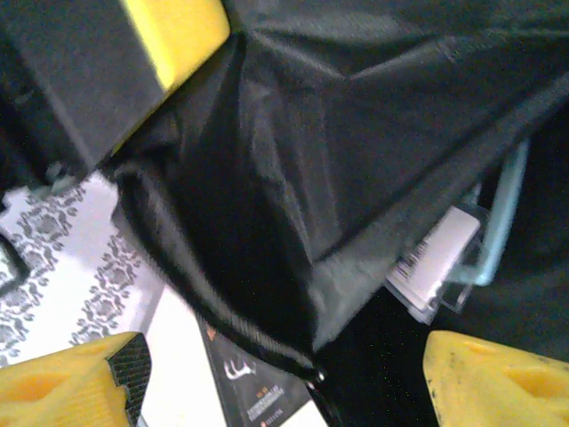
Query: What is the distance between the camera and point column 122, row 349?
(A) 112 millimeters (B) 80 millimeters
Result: (B) 80 millimeters
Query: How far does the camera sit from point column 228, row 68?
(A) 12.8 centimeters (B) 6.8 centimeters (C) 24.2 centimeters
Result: (A) 12.8 centimeters
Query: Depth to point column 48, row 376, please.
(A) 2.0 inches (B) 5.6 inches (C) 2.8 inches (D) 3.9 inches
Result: (C) 2.8 inches
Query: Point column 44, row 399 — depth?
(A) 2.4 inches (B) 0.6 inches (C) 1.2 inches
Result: (A) 2.4 inches
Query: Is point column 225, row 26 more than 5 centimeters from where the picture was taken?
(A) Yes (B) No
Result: (A) Yes
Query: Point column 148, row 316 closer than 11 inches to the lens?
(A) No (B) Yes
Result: (A) No
